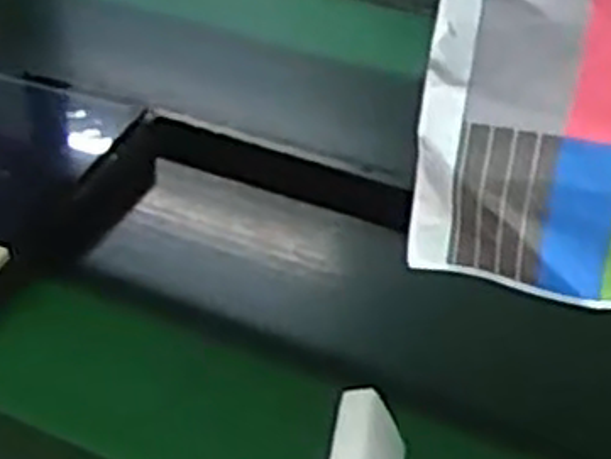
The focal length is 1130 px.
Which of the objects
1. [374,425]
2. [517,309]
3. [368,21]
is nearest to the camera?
[374,425]

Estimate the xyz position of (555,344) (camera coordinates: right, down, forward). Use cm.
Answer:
(18.1, 8.3, 82.0)

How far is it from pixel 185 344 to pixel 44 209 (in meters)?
0.163

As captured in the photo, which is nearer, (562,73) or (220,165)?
(562,73)

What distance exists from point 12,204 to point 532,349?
0.380 m

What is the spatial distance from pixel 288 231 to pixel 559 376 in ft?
0.738

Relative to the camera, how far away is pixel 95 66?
1060mm

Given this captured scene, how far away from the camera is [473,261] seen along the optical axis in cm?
41.8

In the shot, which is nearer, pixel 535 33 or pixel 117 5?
pixel 535 33

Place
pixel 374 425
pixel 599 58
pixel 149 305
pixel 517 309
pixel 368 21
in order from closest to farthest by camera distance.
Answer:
pixel 599 58
pixel 374 425
pixel 149 305
pixel 517 309
pixel 368 21

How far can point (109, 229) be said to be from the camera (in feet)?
2.680

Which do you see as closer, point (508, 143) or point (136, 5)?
point (508, 143)

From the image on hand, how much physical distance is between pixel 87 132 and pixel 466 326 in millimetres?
317

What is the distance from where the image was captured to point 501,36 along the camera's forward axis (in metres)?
0.384

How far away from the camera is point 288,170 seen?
0.899 metres

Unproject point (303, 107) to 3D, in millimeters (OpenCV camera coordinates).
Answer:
(-2, -111, 1032)

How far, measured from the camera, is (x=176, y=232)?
83.6 centimetres

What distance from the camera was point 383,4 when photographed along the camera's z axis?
1.129 metres

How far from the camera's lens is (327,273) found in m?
0.823

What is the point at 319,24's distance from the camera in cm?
108.4

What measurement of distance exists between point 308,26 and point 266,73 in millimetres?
69

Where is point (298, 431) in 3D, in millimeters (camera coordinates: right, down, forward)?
(-4, 120, 673)

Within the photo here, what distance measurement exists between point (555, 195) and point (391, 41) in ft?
2.212
